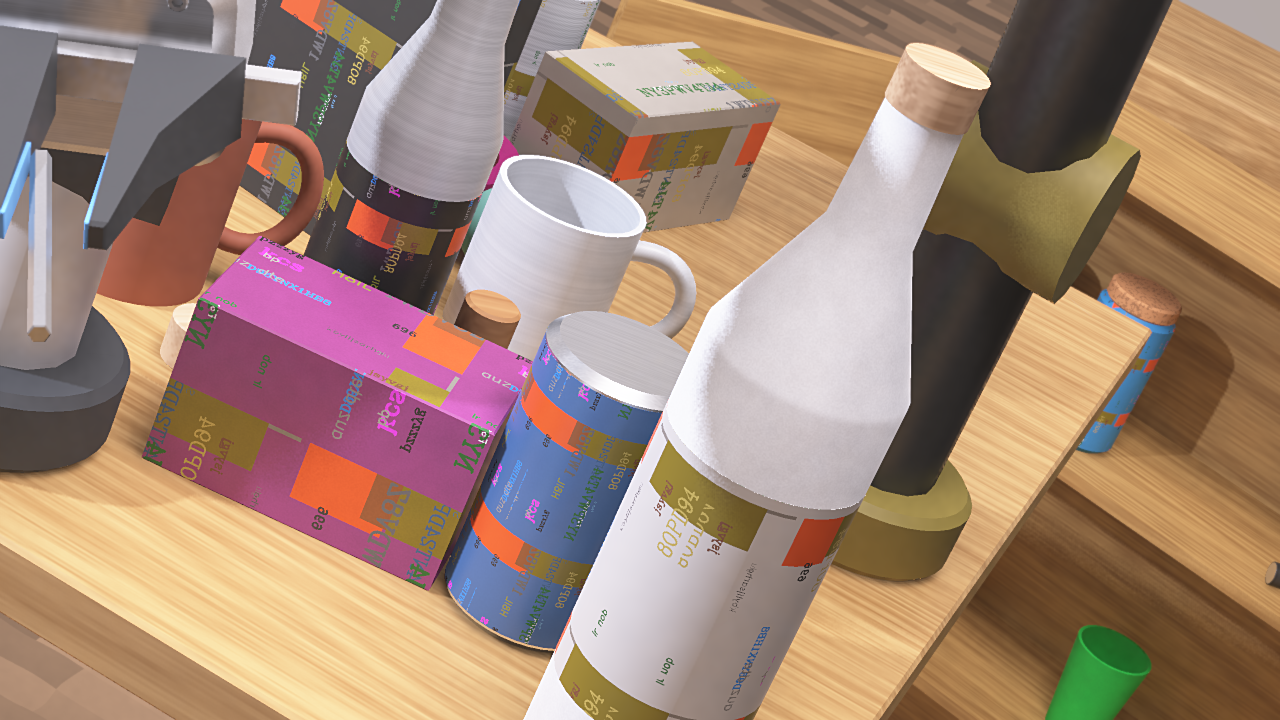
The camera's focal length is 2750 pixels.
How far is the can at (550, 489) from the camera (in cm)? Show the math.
True size ~ 13.3 cm
Endpoints: (486, 631), (628, 318)
Apparent size = sqrt((628 - 486)**2 + (631 - 318)**2) = 344 px
Distance from the camera = focal length * true size / apparent size = 2750 * 13.3 / 344 = 106.3 cm
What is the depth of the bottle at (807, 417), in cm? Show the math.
True size ~ 7.5 cm
Endpoints: (685, 362), (885, 453)
Apparent size = sqrt((885 - 685)**2 + (453 - 362)**2) = 220 px
Distance from the camera = focal length * true size / apparent size = 2750 * 7.5 / 220 = 93.8 cm
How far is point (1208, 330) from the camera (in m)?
2.499
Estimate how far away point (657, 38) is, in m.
2.270
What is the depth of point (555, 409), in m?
1.028
